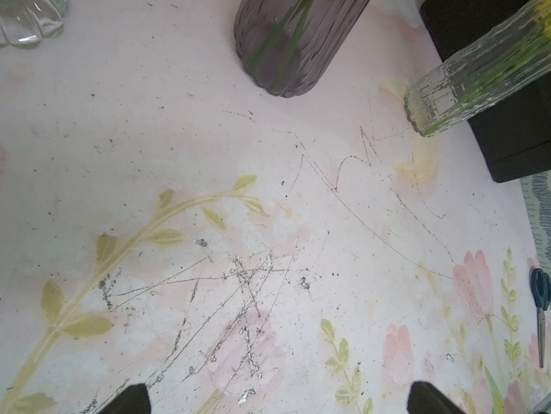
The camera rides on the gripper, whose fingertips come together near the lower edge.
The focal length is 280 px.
Input: Sideways move to line up with the orange rose stem located at (x=48, y=340), please.
A. right 6.0 in
B. left 6.0 in
Output: B
Input: Forward gap along the tool axis between gripper tips and the orange rose stem located at (x=48, y=340)?
A. 4.7 in
B. 7.7 in
C. 12.4 in
D. 2.9 in
Output: D
